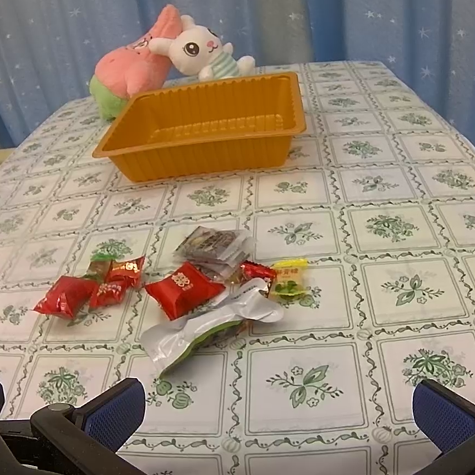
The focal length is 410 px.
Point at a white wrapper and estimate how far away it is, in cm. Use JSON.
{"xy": [168, 341], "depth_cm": 32.6}
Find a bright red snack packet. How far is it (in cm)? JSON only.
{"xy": [64, 299], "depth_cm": 34.2}
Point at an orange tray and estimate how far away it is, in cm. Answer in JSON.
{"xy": [239, 123], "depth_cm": 61.9}
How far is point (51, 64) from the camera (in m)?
1.03
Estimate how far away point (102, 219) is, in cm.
47.8
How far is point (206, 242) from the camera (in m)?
0.38
